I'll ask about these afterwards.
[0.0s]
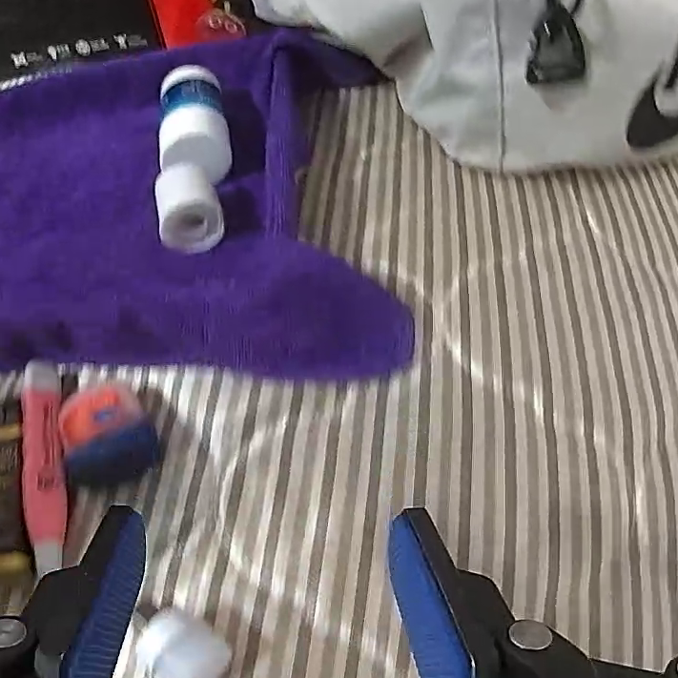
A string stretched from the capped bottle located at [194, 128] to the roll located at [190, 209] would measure 50 millimetres.
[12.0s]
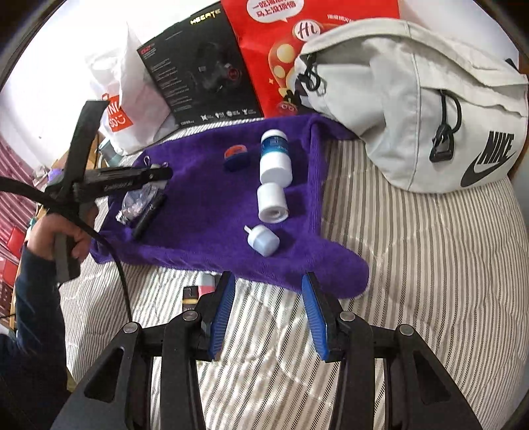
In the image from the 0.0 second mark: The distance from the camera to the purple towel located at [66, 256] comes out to 279 millimetres.
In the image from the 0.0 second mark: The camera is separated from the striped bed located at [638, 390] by 199 millimetres.
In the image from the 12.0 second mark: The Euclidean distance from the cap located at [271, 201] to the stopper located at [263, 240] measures 38 millimetres.
